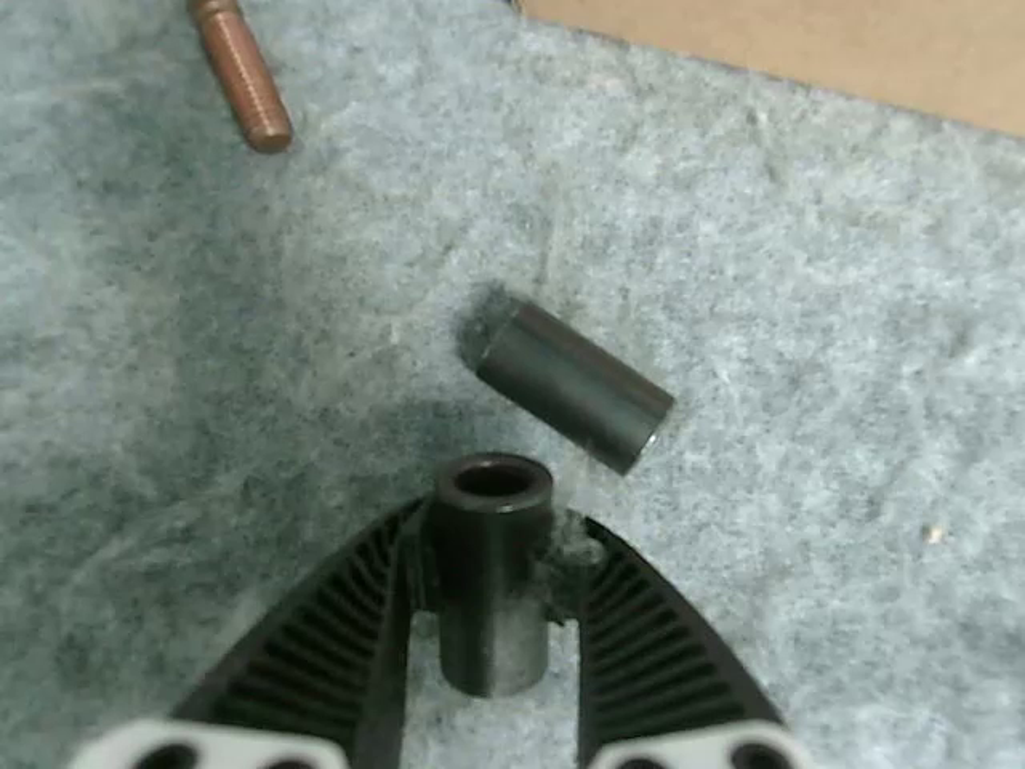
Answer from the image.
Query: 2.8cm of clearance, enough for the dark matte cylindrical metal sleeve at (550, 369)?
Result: Yep
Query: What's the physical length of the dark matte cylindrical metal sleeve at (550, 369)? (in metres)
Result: Approx. 0.03m
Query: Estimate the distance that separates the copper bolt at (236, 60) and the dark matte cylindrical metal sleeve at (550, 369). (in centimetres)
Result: Approx. 9cm
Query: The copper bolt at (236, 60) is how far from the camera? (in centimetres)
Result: Approx. 15cm
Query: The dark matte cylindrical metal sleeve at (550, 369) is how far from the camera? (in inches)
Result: Approx. 5in
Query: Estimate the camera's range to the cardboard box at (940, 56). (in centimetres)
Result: Approx. 14cm
